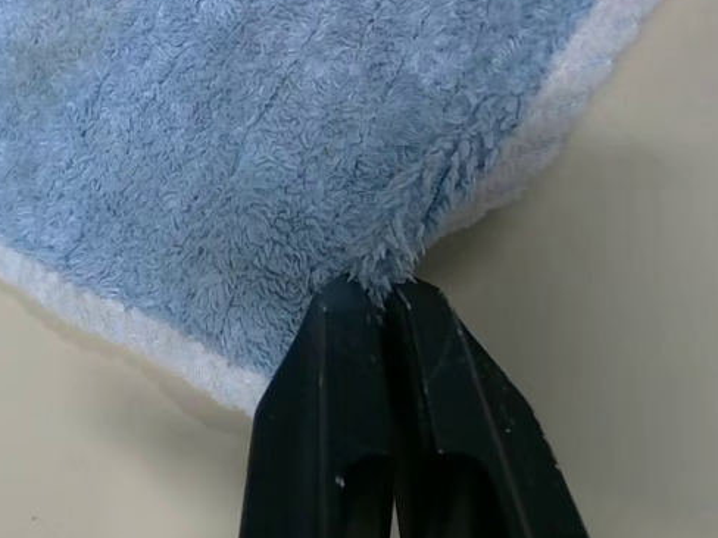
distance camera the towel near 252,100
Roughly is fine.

5 inches

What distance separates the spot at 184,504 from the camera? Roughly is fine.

4 inches

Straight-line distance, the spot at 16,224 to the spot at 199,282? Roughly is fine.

2 inches

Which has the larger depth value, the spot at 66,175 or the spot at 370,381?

The spot at 66,175

